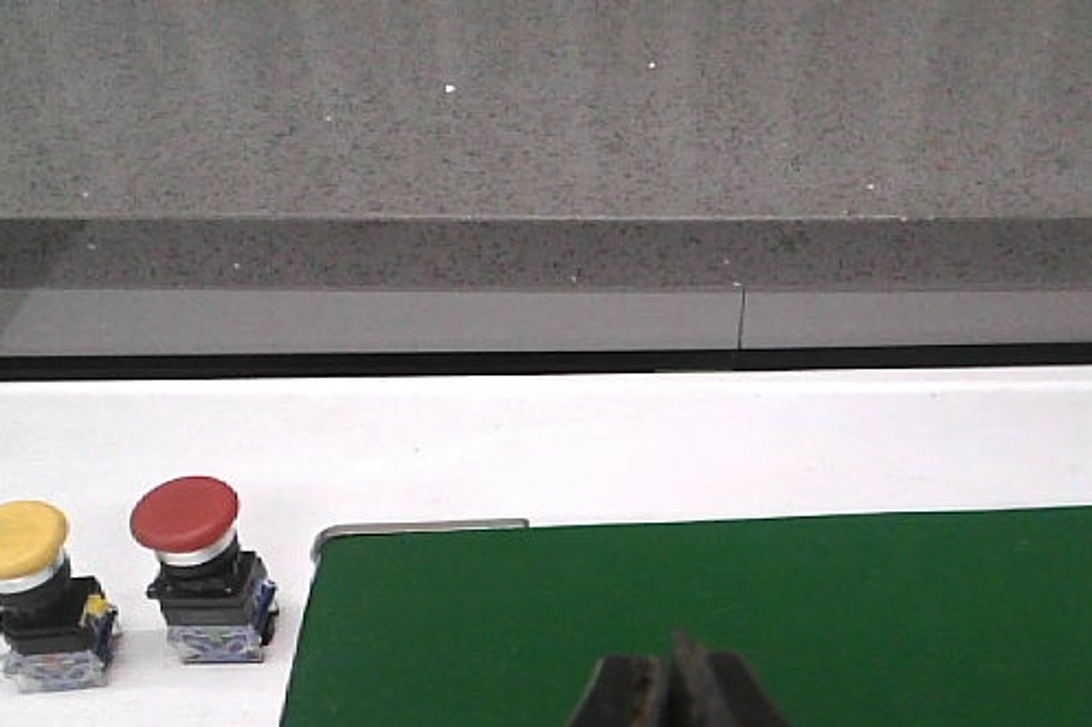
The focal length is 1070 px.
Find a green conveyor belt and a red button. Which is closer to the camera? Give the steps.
Green conveyor belt: at (1049, 690), depth ≈ 35.7 cm
Red button: at (185, 515), depth ≈ 40.6 cm
Comparison: 35.7 < 40.6
Closer: green conveyor belt
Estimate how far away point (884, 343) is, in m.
0.605
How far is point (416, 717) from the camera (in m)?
0.347
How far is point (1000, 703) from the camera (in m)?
0.353
